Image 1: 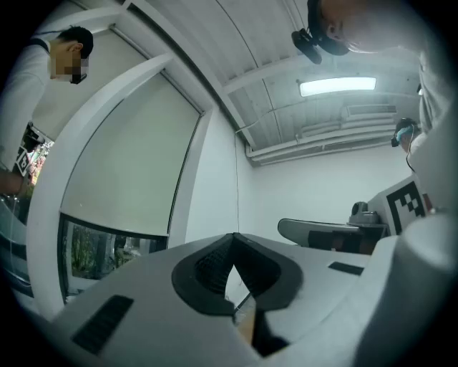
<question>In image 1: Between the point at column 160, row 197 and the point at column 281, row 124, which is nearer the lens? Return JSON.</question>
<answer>{"estimate": "point at column 160, row 197"}</answer>
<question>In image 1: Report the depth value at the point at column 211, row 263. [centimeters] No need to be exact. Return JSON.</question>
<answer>{"estimate_cm": 8}</answer>
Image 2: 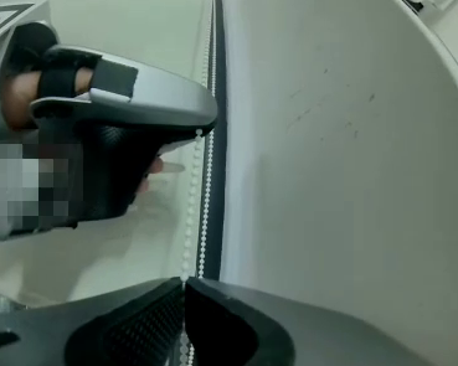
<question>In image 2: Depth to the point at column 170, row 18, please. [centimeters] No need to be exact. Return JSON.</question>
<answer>{"estimate_cm": 27}</answer>
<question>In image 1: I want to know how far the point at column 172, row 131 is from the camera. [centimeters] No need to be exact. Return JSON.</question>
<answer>{"estimate_cm": 87}</answer>
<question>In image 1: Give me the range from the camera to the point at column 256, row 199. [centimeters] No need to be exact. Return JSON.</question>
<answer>{"estimate_cm": 200}</answer>
